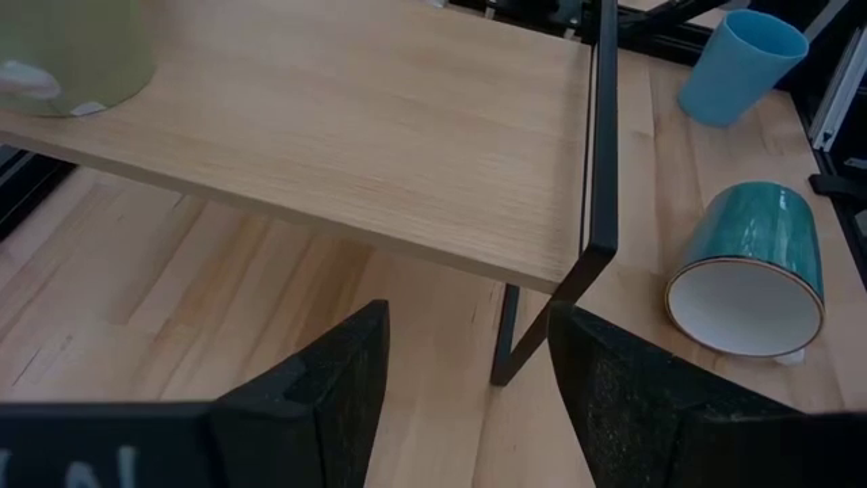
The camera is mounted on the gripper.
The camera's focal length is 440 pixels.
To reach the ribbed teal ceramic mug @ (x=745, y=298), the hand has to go right.
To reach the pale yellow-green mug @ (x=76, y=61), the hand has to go left.
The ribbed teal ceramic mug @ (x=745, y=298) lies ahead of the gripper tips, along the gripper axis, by nineteen centimetres.
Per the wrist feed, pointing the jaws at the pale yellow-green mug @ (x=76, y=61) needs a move up.
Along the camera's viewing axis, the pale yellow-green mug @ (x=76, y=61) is nineteen centimetres out.
